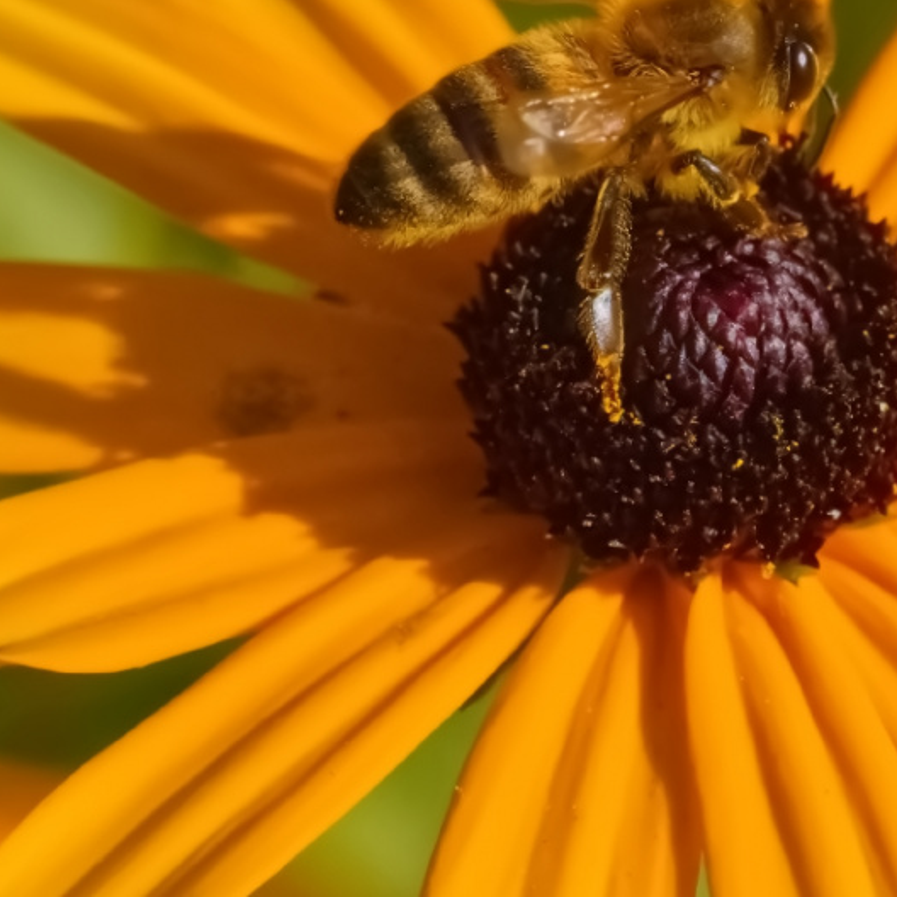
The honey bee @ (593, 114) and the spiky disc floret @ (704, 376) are 0.3 inches apart.
